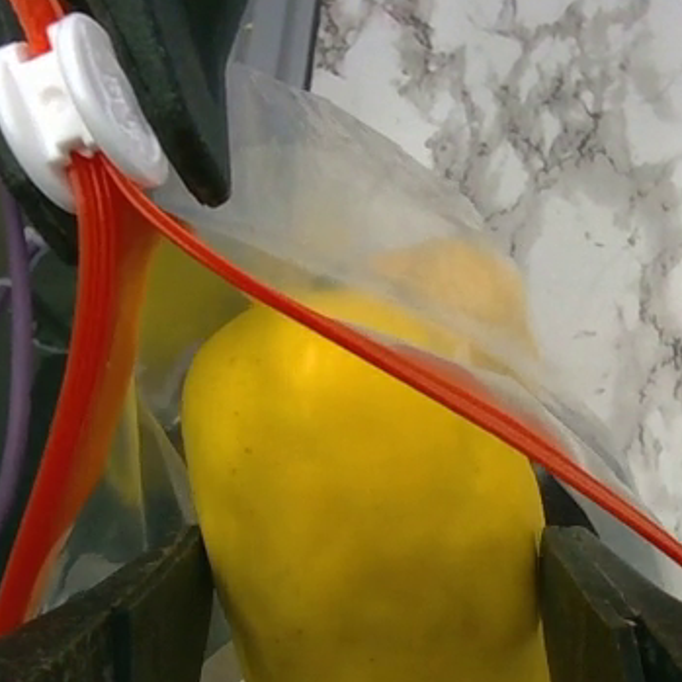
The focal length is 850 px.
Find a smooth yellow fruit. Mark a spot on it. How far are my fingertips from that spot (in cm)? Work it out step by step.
Where the fingertips would meet: at (379, 542), depth ≈ 14.9 cm
Smooth yellow fruit: at (362, 499), depth ≈ 12.5 cm
Forward = object depth − fingertip depth = 12.5 − 14.9 = -2.4 cm
Right of the fingertips ≈ -0.1 cm
Down from the fingertips ≈ -0.9 cm
Straight-line distance = √(forward² + right² + down²) = √((-2.4)² + (-0.1)² + (-0.9)²) = 2.6 cm
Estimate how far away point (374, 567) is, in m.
0.129
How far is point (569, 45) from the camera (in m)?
0.453
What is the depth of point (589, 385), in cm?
35.8
